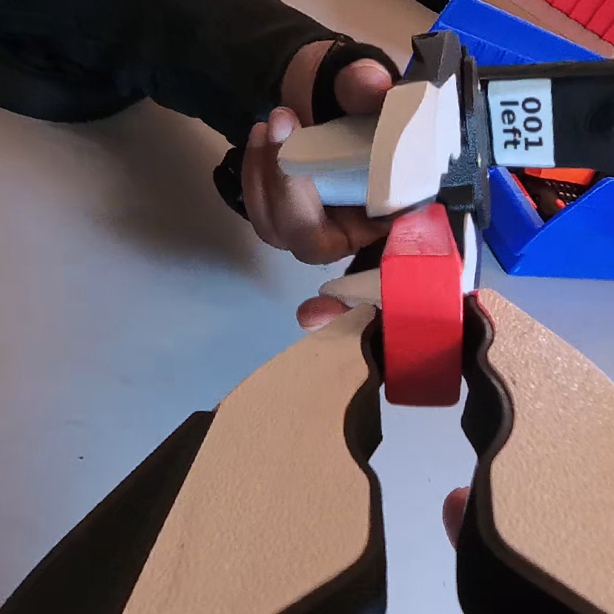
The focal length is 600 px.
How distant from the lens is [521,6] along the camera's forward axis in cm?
73.8

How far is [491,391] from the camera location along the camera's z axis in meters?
0.094

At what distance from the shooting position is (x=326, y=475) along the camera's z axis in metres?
0.082

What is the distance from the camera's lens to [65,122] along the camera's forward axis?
346 mm

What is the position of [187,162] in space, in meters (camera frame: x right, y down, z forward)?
(-0.059, -0.080, 0.366)

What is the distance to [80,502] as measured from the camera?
218mm

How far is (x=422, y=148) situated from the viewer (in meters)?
0.168

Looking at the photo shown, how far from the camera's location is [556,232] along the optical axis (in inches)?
14.80

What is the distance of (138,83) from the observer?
13.69 inches

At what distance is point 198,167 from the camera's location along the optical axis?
367mm
